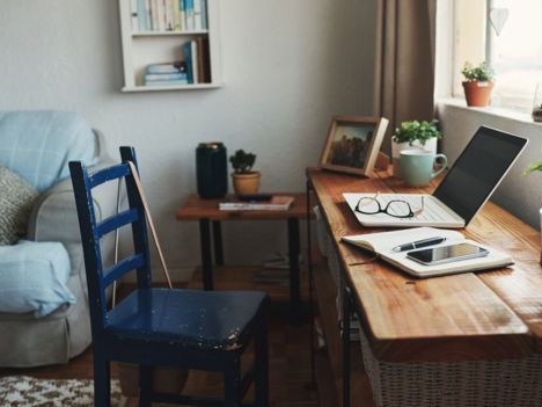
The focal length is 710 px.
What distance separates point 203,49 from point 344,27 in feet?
2.23

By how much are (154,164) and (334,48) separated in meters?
1.04

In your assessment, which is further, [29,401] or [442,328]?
[29,401]

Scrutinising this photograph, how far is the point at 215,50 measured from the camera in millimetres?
3326

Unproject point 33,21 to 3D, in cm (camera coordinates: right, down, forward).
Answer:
(-114, -87, 341)

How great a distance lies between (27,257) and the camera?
99.5 inches

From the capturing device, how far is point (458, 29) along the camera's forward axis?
2.83 meters

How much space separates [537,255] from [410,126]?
98cm

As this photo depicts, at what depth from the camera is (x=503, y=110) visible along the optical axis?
7.38 ft

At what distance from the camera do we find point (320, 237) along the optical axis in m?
2.46

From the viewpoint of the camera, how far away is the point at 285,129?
11.5 ft

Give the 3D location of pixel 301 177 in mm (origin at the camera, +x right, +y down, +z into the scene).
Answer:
(152, -126, 3543)

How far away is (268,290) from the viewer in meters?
3.10

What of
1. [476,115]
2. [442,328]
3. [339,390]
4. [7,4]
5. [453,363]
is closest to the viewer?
[442,328]

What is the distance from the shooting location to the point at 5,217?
9.26ft

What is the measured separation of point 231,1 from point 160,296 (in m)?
1.83

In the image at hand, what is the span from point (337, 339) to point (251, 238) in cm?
179

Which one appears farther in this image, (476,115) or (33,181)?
(33,181)

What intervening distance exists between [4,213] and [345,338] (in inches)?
75.9

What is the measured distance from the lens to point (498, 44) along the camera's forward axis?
2.59m

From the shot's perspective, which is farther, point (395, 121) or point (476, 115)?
point (395, 121)

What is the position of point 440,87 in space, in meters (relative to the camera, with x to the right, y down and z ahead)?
(0.69, -0.47, 2.89)

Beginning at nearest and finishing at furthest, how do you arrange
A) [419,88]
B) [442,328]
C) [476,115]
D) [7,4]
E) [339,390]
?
[442,328], [339,390], [476,115], [419,88], [7,4]
